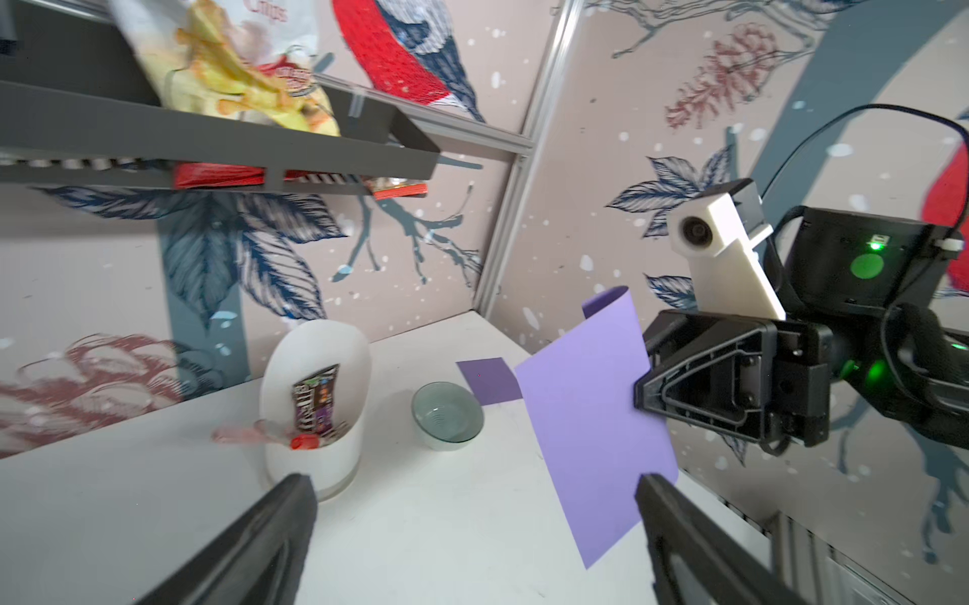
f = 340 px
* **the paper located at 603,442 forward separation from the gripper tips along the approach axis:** 7 centimetres.
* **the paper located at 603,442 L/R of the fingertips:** Right.
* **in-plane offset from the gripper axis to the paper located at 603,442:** Right by 7 centimetres, down by 6 centimetres.
